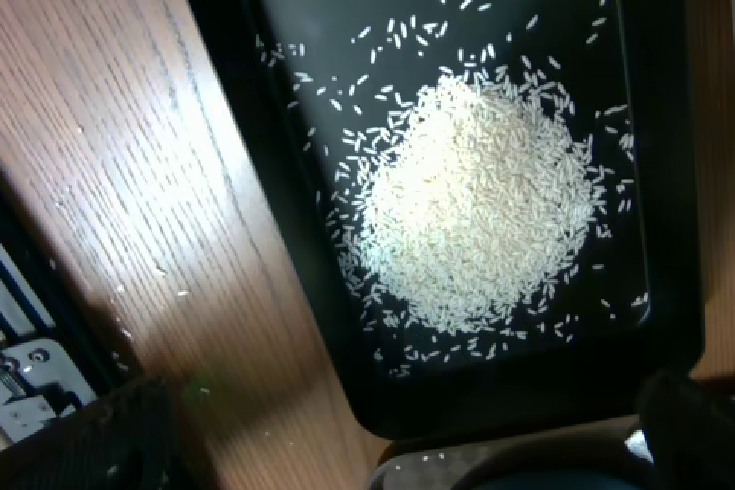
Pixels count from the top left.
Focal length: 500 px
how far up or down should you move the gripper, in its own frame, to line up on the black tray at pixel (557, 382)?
14.4 cm down.
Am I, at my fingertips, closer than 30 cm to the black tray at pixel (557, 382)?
Yes.
